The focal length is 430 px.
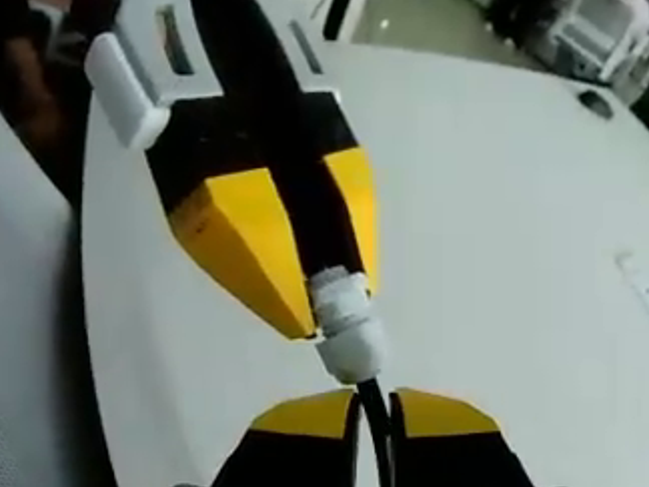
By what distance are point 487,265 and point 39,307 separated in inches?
15.21

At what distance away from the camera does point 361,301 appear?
0.113 metres

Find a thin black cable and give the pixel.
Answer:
(381, 445)

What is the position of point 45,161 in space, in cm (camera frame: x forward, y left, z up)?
(58.6, 46.9, 11.8)

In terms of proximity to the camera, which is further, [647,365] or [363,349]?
[647,365]

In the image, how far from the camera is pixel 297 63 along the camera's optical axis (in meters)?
0.128

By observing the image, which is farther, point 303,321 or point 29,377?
point 29,377

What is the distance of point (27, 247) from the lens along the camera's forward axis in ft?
0.813

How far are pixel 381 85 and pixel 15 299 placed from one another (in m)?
0.492

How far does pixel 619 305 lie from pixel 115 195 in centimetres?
54.1

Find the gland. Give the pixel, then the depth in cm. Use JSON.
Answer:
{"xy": [341, 319], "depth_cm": 11.0}

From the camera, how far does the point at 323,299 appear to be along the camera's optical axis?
112 millimetres

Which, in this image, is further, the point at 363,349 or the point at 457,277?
the point at 457,277

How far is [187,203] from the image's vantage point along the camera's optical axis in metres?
0.099

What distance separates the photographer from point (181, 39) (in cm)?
9.8

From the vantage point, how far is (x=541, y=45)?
2722mm

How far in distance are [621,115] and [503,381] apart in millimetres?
899

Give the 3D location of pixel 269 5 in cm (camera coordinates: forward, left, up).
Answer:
(12.8, 2.0, 8.0)

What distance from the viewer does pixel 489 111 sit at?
587 mm
